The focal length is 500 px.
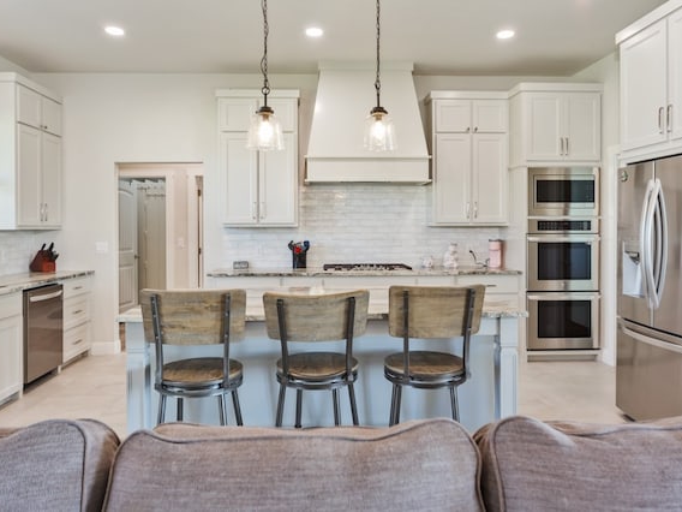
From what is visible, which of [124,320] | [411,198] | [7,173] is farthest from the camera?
[411,198]

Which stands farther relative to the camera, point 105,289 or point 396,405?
point 105,289

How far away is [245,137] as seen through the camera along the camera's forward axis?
4874 millimetres

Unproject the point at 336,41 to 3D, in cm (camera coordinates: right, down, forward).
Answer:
(-3, -186, 434)

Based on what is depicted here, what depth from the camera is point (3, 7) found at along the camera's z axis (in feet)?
12.1

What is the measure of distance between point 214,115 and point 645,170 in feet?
13.1

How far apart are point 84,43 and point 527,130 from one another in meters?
4.11

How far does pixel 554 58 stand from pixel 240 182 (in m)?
3.28

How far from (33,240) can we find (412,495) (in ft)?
17.6

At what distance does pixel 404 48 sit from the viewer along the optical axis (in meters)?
4.51

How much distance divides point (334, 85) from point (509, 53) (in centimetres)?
168

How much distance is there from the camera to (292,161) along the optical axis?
491 cm

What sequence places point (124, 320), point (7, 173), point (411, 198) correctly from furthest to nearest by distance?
point (411, 198), point (7, 173), point (124, 320)

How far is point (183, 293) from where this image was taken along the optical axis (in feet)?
7.21

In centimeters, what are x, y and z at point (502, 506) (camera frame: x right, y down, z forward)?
(27, 41, 81)

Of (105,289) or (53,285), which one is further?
(105,289)

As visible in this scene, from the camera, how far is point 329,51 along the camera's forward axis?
4.59 metres

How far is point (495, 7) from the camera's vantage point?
3.69 meters

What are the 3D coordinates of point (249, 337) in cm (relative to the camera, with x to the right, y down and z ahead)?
(-46, 40, 251)

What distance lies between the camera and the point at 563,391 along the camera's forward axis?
3.97 metres

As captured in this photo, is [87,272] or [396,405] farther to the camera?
[87,272]

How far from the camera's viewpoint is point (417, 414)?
272 cm

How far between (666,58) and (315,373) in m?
2.64
